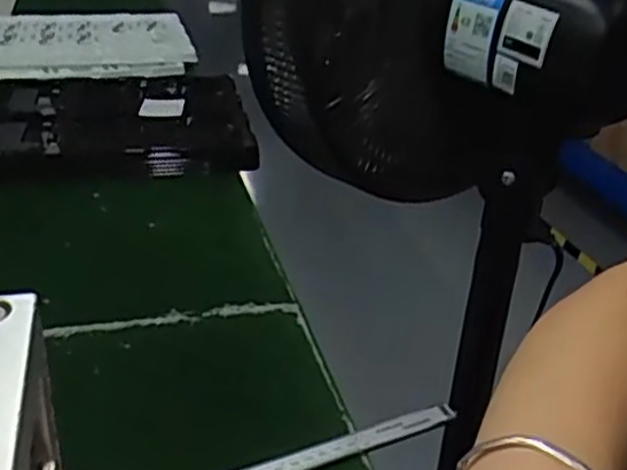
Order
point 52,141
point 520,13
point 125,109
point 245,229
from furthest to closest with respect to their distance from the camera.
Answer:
point 125,109 → point 52,141 → point 245,229 → point 520,13

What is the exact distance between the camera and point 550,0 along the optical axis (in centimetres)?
49.4

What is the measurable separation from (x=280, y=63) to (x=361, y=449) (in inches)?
10.66

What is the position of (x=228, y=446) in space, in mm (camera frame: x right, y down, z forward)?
(-57, 141, 517)

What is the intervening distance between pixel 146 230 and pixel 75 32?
0.658 m

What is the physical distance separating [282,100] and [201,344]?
0.194 m

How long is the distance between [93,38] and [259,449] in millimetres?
908

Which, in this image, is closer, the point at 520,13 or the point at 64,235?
the point at 520,13

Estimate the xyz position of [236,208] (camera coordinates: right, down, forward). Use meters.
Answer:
(-0.077, -0.027, 0.774)

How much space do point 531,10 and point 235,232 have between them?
1.117ft

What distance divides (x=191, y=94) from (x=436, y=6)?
1.333 feet

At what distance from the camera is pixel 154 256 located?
2.233ft

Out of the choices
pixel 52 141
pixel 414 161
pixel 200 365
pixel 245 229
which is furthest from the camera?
pixel 52 141

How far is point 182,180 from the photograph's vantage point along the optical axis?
0.824m

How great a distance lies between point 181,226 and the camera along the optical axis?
2.374 ft

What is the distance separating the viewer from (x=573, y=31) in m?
0.515

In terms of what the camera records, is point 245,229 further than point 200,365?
Yes

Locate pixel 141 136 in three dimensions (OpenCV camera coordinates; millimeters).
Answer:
(-188, -107, 846)

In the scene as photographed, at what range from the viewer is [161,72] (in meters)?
1.139

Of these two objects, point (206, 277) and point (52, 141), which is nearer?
point (206, 277)

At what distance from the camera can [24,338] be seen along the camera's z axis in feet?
0.502

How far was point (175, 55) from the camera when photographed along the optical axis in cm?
115.4

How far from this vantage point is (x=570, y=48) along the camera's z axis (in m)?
0.522
